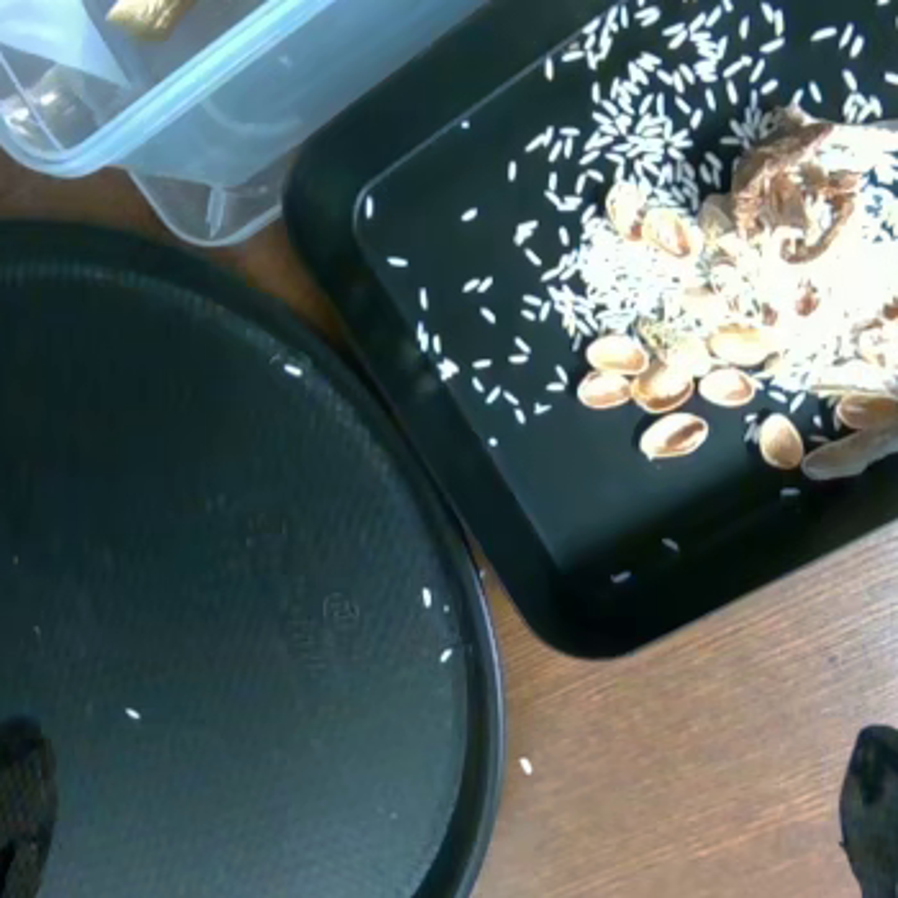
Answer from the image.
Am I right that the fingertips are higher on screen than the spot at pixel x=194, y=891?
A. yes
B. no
A.
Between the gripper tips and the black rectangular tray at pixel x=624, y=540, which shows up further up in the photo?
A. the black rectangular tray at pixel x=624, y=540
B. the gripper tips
A.
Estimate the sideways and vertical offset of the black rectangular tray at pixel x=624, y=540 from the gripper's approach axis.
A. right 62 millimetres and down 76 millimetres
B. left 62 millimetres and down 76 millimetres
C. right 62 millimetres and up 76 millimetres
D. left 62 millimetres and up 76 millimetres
A.
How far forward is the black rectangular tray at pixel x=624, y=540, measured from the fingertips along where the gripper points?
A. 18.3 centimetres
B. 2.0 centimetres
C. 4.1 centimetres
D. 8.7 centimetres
A.
